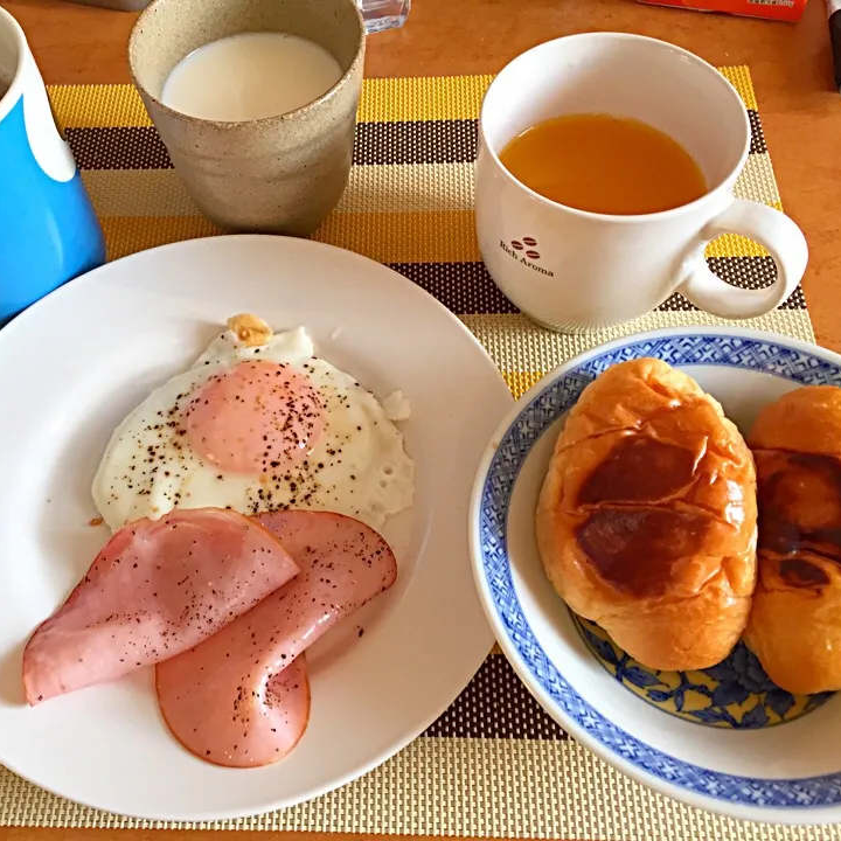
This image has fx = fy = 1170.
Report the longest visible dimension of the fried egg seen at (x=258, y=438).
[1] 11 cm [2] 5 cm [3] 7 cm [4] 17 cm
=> [1]
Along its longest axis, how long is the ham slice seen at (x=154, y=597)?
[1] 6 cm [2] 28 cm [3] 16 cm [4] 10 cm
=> [4]
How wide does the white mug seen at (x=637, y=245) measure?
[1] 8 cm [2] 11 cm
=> [2]
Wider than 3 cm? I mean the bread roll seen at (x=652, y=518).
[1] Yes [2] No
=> [1]
